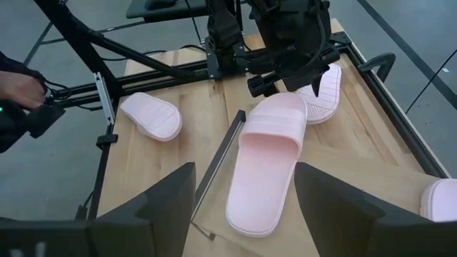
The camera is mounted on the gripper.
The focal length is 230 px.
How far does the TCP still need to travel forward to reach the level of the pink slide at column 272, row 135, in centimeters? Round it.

approx. 22 centimeters

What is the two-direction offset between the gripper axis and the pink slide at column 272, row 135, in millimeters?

right 56 millimeters and down 72 millimeters

